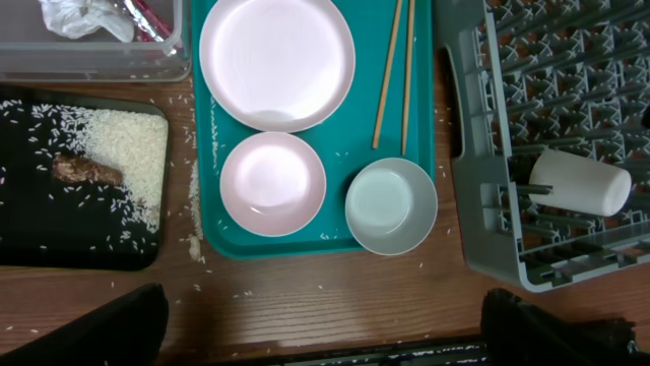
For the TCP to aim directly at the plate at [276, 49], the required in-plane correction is 2.4 inches to the left and 1.7 inches up.
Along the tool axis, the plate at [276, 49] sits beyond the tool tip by 14.6 inches.
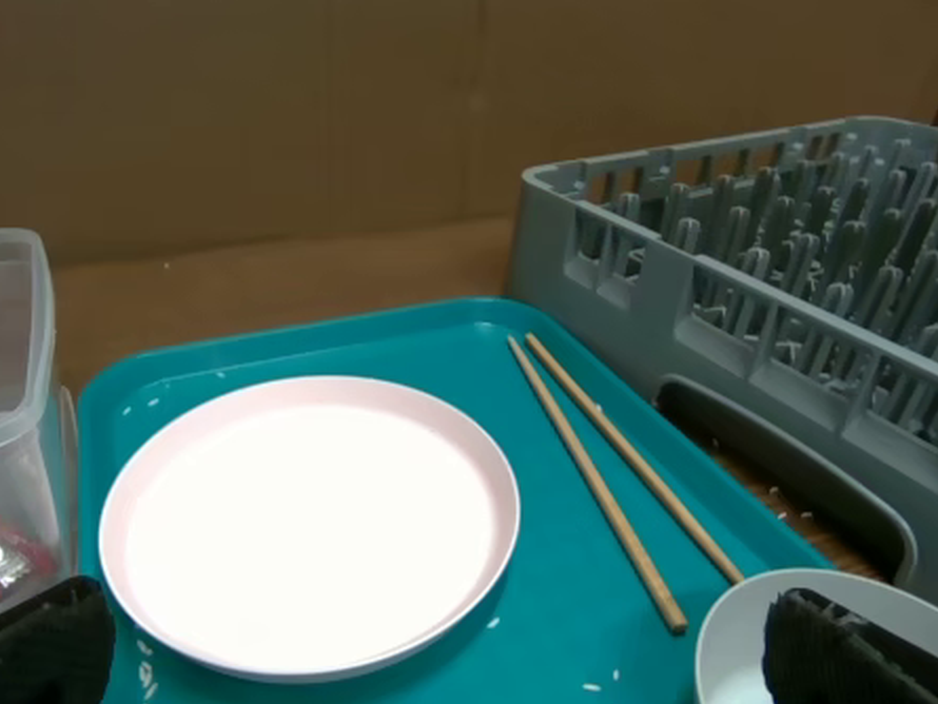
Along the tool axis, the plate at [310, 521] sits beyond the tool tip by 7.4 inches.
